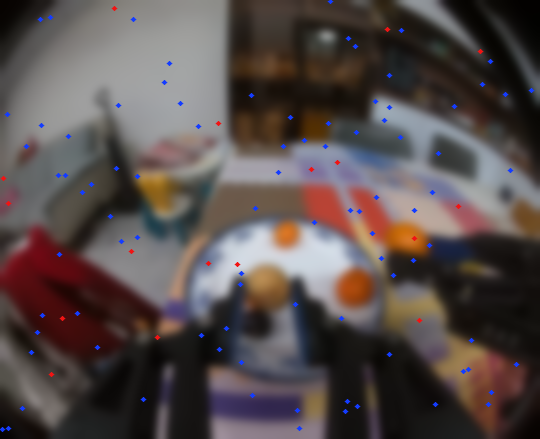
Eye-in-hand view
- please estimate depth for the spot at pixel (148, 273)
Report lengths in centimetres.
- The spot at pixel (148, 273) sits about 109.3 cm away.
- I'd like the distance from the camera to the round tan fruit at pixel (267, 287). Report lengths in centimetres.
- Roughly 10.7 cm.
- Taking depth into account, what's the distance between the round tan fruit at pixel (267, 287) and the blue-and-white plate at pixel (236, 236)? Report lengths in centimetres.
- I get 16.9 cm.
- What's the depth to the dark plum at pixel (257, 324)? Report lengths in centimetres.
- About 16.2 cm from the camera.
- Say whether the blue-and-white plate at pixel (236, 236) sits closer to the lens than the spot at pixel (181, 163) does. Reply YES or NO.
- YES
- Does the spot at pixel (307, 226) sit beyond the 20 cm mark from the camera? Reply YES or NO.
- YES
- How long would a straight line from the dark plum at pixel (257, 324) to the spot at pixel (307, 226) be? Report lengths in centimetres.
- Roughly 16.4 cm in a straight line.
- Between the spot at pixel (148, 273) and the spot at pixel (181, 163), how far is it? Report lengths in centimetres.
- About 68.8 cm apart.
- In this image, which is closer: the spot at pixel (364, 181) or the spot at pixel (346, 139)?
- I'd say the spot at pixel (364, 181).
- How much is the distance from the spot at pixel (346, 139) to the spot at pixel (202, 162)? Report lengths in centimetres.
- The distance is about 80.1 cm.
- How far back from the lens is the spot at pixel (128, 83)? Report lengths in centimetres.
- About 107.4 cm from the camera.
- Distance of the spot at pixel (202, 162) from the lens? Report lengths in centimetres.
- Around 110.7 cm.
